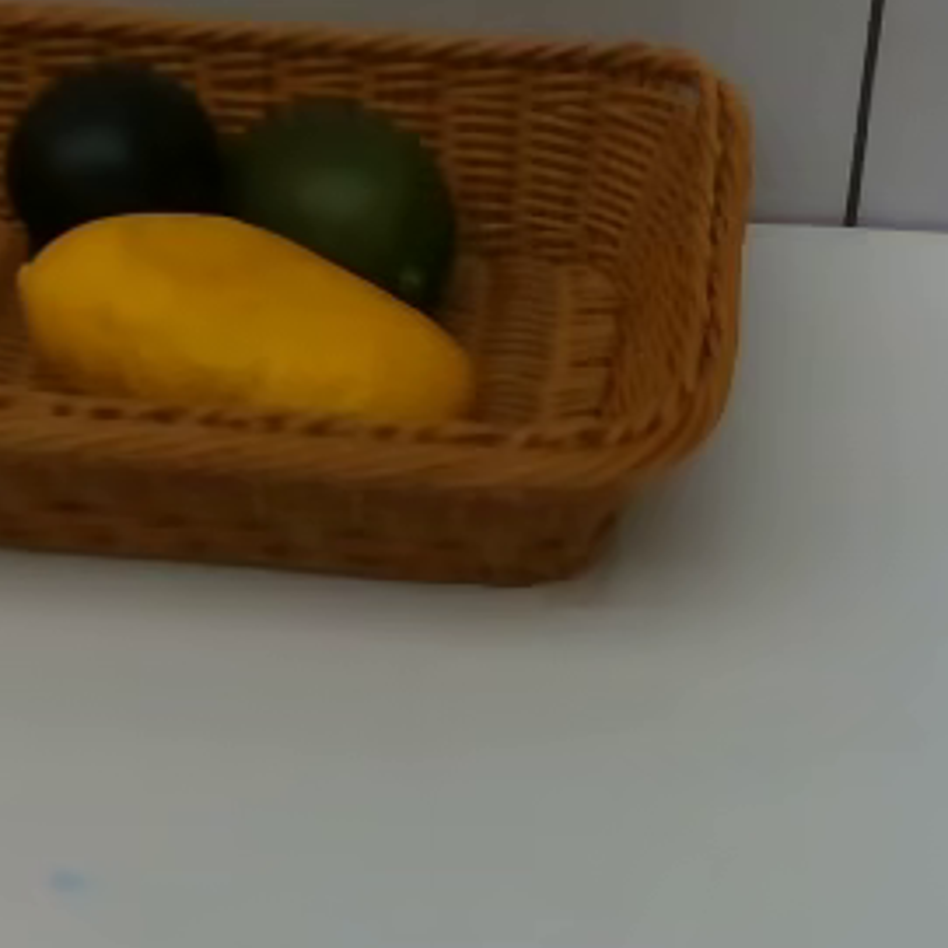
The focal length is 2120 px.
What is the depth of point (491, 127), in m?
0.65
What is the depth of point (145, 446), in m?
0.51
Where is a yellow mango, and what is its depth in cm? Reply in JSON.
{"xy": [173, 309], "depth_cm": 53.8}
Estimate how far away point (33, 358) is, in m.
0.61
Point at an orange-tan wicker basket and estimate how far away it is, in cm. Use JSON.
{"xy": [599, 162], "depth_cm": 64.7}
